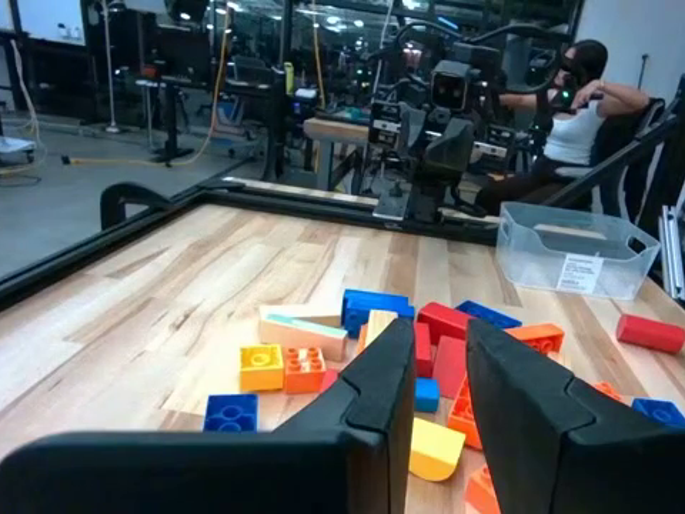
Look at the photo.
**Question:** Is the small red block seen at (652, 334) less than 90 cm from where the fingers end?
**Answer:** yes

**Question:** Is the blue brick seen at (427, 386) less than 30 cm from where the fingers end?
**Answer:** yes

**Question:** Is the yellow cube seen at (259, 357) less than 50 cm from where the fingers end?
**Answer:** yes

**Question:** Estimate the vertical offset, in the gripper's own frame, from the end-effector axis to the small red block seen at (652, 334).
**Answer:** down 14.9 cm

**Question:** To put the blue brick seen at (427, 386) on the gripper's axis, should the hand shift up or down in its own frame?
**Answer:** down

